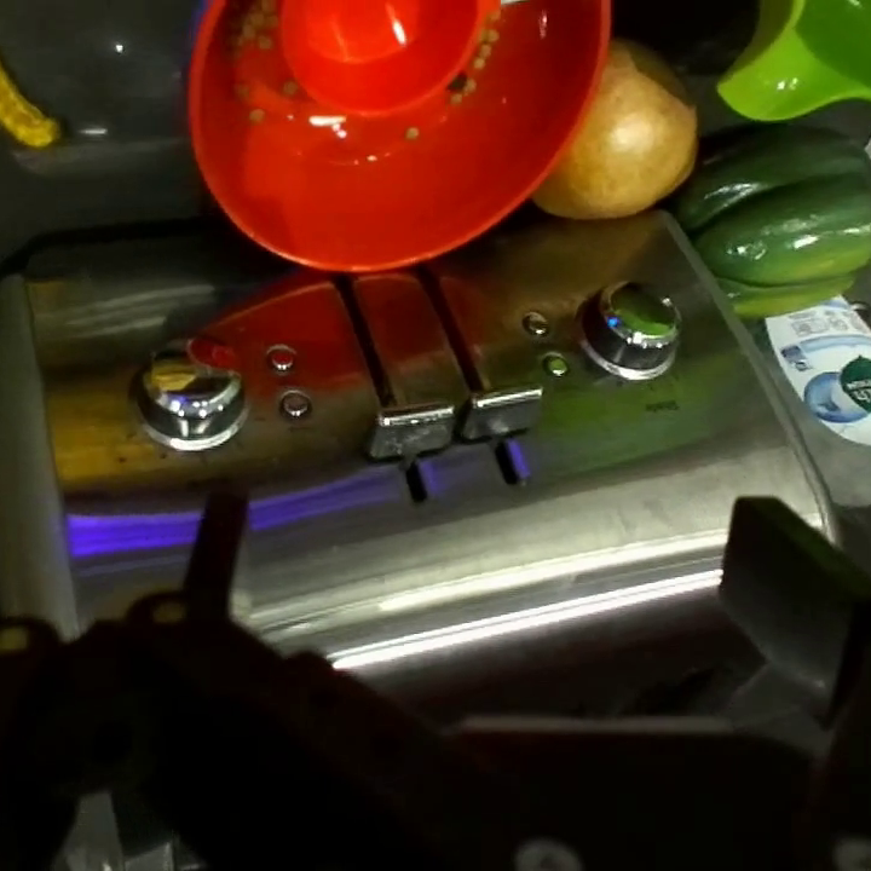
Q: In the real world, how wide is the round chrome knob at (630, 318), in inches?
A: About 1.3 inches, judging by the image.
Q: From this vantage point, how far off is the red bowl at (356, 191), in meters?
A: Roughly 0.332 meters from the viewpoint.
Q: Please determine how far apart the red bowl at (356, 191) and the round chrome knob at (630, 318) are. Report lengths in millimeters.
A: It comes to 111 millimeters.
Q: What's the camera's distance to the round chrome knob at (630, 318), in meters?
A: Depth: 0.318 meters.
